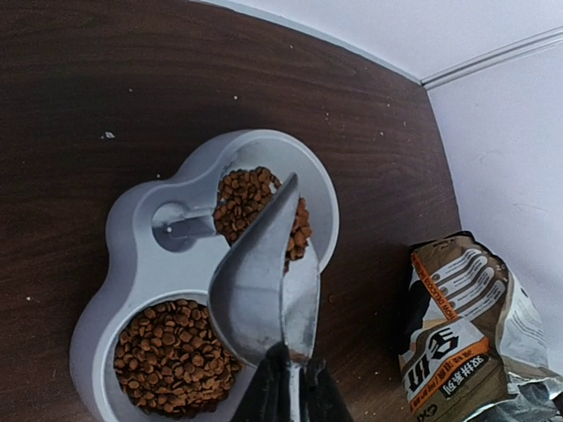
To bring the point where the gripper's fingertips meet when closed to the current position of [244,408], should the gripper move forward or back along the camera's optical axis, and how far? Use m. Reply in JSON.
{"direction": "back", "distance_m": 0.030}

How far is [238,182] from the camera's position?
10.41 inches

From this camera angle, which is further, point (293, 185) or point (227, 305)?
point (293, 185)

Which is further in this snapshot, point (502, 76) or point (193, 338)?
point (502, 76)

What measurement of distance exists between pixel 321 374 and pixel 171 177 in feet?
0.688

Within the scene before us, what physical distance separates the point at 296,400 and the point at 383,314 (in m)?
0.370

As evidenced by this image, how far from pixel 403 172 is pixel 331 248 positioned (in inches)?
11.86

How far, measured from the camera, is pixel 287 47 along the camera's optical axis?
0.358 m

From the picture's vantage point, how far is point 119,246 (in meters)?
0.181

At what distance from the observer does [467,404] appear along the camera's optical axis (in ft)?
0.671

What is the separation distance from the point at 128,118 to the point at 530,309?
0.464m

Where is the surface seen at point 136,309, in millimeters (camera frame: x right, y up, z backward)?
(-93, -55, -160)

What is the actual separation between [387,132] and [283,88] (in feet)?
0.770

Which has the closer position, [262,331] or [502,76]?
[262,331]

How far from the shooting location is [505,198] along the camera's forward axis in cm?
63.0

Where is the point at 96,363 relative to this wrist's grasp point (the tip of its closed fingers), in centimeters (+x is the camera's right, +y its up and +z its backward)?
(-11.5, -3.2, -4.3)

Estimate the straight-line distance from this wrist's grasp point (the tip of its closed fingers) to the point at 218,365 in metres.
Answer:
0.129

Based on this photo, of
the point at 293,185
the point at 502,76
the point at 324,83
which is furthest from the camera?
the point at 502,76

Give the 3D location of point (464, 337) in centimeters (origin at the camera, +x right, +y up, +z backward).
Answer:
(19.5, -13.1, -27.4)

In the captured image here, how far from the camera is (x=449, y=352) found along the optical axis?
266mm

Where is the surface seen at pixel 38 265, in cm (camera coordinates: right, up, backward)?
(-18.0, -3.3, -15.8)

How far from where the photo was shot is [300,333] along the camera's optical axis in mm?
119

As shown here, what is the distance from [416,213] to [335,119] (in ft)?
0.796

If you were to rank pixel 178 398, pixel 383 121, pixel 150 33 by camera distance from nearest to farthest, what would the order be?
1. pixel 178 398
2. pixel 150 33
3. pixel 383 121

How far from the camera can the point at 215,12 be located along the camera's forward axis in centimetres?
29.0

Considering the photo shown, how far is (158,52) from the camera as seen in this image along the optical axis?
24.0cm

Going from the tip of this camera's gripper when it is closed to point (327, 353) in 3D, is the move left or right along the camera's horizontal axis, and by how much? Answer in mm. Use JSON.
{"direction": "right", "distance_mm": 44}
